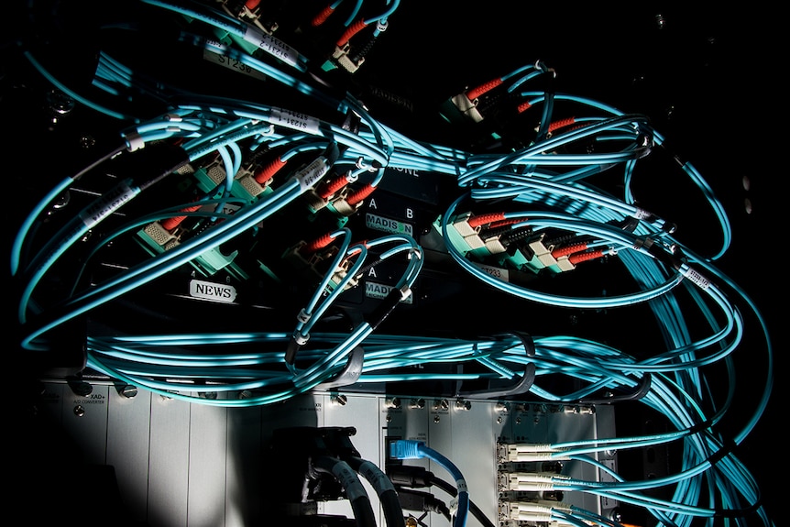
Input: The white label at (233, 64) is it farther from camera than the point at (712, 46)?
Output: No.
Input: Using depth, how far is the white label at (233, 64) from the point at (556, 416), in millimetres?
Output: Around 339 mm.
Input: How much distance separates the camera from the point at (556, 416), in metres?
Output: Around 0.604 m.
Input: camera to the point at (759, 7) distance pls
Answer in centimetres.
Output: Around 61.4 cm.
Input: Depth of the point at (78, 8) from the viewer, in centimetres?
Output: Around 39.2 cm.
